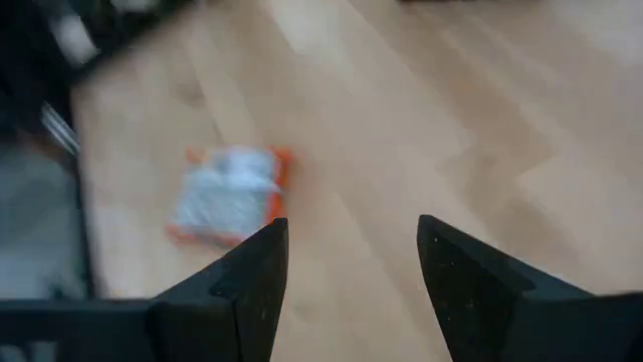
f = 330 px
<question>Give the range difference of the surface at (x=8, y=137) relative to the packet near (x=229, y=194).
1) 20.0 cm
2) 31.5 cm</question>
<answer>1)</answer>
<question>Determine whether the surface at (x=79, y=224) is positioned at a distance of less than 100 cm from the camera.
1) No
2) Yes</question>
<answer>2)</answer>
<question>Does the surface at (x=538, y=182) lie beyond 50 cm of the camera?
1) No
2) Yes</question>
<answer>1)</answer>
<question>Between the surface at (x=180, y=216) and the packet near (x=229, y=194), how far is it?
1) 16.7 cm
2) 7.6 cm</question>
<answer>2)</answer>
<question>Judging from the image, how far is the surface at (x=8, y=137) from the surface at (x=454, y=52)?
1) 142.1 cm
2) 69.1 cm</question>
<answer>2)</answer>
